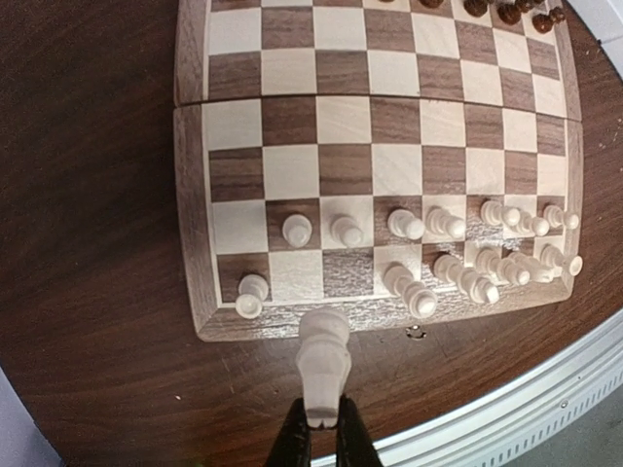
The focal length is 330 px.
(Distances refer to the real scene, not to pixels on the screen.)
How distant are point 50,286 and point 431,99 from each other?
0.310 m

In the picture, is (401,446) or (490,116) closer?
(490,116)

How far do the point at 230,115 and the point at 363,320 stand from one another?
14.5cm

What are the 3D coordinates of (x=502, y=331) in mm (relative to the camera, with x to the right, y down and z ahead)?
(154, 74, 241)

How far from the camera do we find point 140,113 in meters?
0.185

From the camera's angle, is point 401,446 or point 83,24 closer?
point 83,24

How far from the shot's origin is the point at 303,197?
181mm

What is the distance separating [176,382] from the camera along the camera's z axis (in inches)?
8.78

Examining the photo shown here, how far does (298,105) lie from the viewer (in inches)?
6.73

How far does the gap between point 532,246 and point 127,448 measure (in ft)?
1.276

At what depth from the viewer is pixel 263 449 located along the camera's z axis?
242 millimetres

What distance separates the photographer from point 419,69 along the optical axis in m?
0.172

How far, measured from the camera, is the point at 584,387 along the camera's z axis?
0.878ft

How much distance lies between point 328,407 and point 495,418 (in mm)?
280

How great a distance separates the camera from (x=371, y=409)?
242 mm

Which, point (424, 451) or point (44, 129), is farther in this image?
point (424, 451)

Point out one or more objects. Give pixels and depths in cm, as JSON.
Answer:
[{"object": "board", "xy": [192, 243], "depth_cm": 18.0}, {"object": "table", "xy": [88, 243], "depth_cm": 19.8}]

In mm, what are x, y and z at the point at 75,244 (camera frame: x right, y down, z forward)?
(-181, 1, 197)
